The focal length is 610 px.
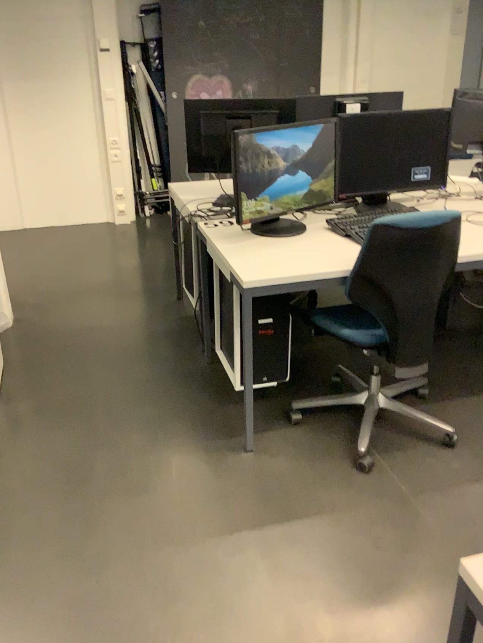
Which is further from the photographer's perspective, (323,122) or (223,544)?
(323,122)

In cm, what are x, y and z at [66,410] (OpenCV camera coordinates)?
(-77, 39, 269)

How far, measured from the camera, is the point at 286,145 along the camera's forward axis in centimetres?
253

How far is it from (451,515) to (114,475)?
1211 mm

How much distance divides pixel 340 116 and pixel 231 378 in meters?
1.27

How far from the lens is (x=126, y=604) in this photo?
1.77 metres

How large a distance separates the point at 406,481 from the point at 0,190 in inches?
130

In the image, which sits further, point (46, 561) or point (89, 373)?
point (89, 373)

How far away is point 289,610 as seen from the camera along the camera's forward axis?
1741mm

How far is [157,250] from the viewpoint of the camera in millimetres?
4646

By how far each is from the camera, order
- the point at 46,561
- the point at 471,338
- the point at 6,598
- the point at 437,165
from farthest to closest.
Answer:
the point at 471,338 > the point at 437,165 > the point at 46,561 > the point at 6,598

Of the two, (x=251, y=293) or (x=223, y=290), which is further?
(x=223, y=290)

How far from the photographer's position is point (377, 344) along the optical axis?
2.30m

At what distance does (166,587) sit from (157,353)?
150 centimetres

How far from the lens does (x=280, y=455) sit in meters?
2.38

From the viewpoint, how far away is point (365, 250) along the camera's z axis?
6.80 ft

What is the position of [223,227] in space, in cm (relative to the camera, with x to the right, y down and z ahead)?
(-8, -42, 270)

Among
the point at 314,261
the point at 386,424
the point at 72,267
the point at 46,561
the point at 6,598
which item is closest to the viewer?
the point at 6,598

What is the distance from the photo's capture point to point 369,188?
9.12 ft

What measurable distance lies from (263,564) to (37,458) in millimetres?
1016

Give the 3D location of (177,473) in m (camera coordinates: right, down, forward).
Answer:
(-0.24, 0.57, 2.30)

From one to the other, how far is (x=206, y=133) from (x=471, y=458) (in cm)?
194

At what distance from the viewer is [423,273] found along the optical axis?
6.89ft
